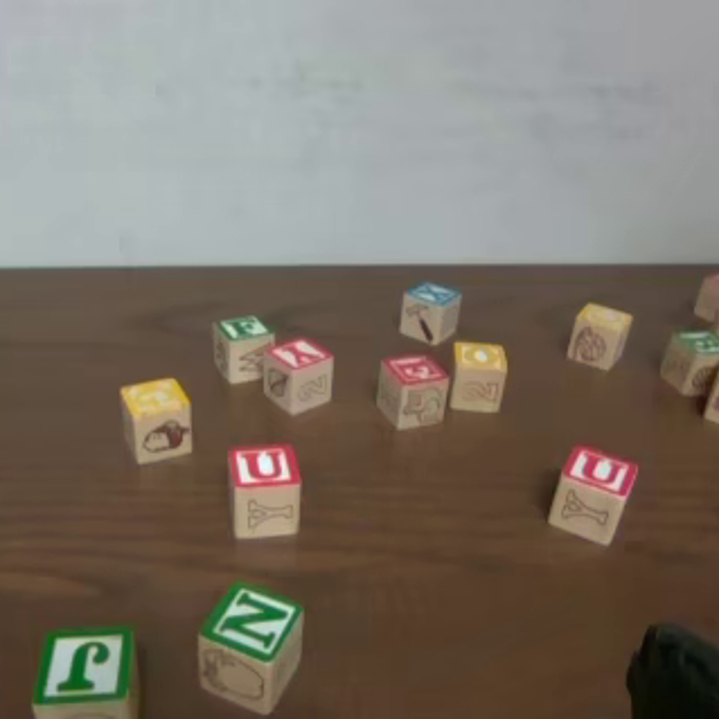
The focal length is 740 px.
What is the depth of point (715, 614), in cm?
31.2
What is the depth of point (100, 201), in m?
0.568
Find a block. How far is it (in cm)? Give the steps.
Pixel: (251, 632)
Opposite edges: (227, 697), (275, 593)
Span in the image = √((275 - 227)² + (697 - 593)²) = 115 px
Actual span ≈ 4.1 cm
Depth = focal length × actual span / span in the image = 740 × 4.1 / 115 = 26.4 cm
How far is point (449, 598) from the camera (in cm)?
31.4
